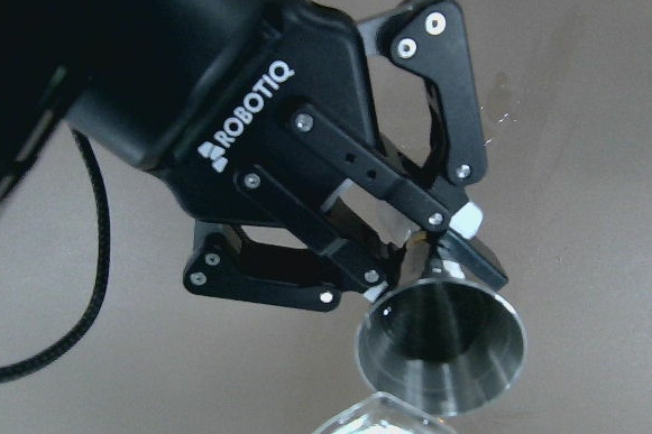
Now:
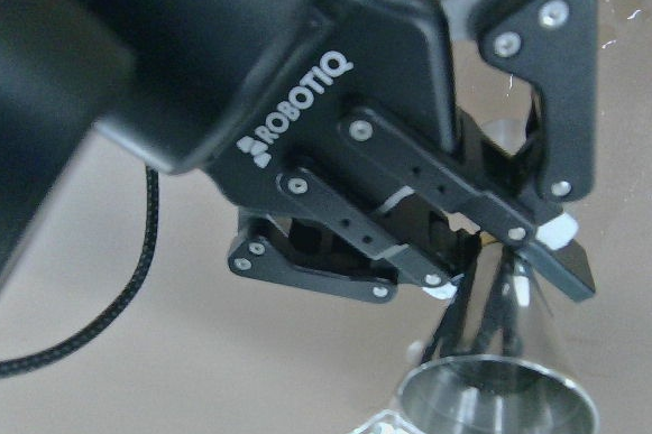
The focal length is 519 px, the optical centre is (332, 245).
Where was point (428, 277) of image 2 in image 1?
[367, 275]
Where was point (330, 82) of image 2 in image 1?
[277, 87]
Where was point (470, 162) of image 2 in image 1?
[391, 158]
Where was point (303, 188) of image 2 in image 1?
[256, 184]
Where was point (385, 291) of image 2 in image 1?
[330, 295]
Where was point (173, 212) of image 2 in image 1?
[103, 328]
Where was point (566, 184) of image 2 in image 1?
[466, 167]
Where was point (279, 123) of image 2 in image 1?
[235, 127]
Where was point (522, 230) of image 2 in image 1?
[439, 215]
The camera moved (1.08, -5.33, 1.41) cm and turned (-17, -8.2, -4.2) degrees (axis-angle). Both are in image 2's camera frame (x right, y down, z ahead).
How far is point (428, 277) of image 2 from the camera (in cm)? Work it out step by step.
Same point in image 1: (367, 275)
Lens distortion: small
Corrected for the turn = (367, 275) rotated by (17, 8.2, 4.2) degrees = (449, 123)
Parallax in y = 123 - 277 = -154 px
Pixels from centre = 123 - 245 = -122 px
Depth = (focal length * move down - pixels from centre * move ahead) / parallax = (519 * (-5.33) - (-122) * 1.41) / (-154) = (-2766.27 - (-172.02)) / (-154) = -2594.25 / (-154) = 16.8 cm
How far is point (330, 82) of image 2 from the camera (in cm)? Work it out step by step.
Same point in image 1: (277, 87)
Lens distortion: small
Corrected for the turn = (277, 87) rotated by (17, 8.2, 4.2) degrees = (369, -105)
Parallax in y = -105 - 82 = -187 px
Pixels from centre = -105 - 245 = -350 px
Depth = (focal length * move down - pixels from centre * move ahead) / parallax = (519 * (-5.33) - (-350) * 1.41) / (-187) = (-2766.27 - (-493.5)) / (-187) = -2272.77 / (-187) = 12.2 cm
